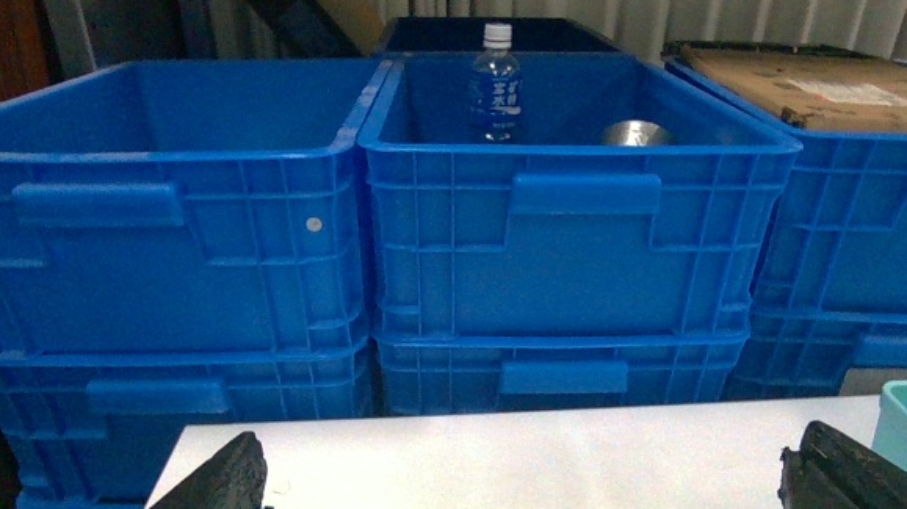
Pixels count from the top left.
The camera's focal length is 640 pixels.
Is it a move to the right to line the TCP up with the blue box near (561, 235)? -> Yes
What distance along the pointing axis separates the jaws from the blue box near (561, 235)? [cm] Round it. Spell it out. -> Thirty-six centimetres
